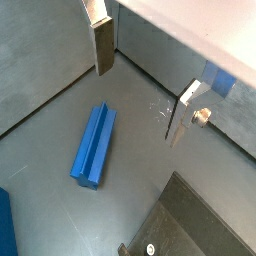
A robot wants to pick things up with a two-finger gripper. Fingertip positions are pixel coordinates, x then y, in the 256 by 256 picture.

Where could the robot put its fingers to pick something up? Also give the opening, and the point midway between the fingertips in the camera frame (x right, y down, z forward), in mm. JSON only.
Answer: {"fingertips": [[79, 143], [116, 153]], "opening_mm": 65, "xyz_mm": [-46, 24, 258]}

